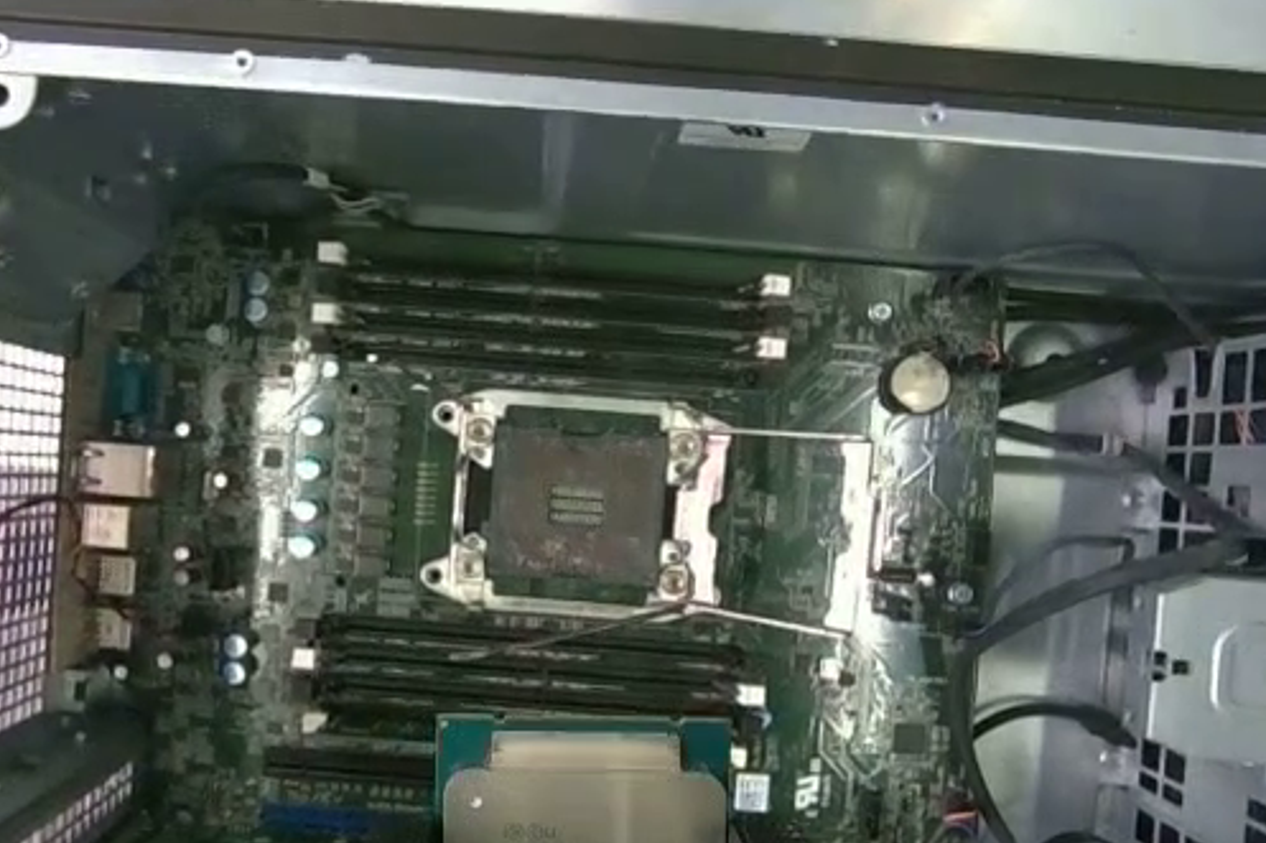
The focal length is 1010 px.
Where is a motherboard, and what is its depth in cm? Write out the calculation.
Position in the image: (413, 480)
Opposite edges: (81, 583), (977, 610)
Apparent span = sqrt((977 - 81)^2 + (610 - 583)^2) = 896 px
Real span: about 30.9 cm
Distance from the camera = focal length * real span / apparent span = 1010 * 30.9 / 896 = 34.8 cm
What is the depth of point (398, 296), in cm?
35.3
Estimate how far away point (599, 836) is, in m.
0.15
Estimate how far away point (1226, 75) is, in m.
0.20
